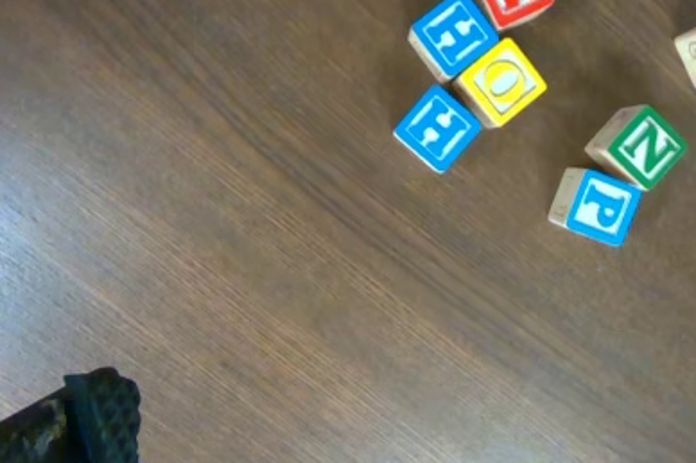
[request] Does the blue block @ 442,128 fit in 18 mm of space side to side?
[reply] no
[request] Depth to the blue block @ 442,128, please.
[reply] It's roughly 271 mm from the lens.
